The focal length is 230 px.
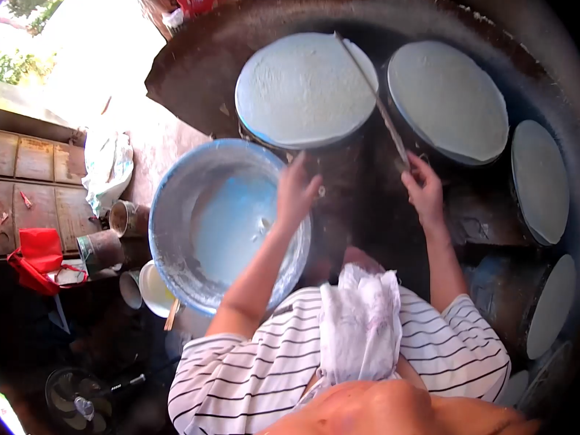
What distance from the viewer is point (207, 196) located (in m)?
0.83

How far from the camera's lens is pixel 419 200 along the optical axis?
1.122 feet

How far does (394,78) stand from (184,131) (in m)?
1.65

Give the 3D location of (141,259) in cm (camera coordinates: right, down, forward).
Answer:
(-116.0, 33.9, 146.2)

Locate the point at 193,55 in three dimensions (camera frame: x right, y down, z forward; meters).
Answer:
(-0.334, -0.580, 0.594)

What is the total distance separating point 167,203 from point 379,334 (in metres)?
0.76

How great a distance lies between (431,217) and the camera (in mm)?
333

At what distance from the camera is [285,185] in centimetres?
42.1

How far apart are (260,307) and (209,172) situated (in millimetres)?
542

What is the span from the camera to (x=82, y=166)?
1419mm

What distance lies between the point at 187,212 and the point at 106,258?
1.00 m

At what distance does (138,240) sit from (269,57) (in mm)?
1729

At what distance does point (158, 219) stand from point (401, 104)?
2.671ft

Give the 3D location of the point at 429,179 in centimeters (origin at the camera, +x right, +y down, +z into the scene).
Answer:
(25.2, -6.6, 34.4)

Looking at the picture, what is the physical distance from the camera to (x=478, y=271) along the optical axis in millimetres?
772

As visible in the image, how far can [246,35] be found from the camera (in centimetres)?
60.4

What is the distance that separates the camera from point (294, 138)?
0.49 m

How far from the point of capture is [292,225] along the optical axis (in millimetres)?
404

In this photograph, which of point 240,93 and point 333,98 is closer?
point 333,98
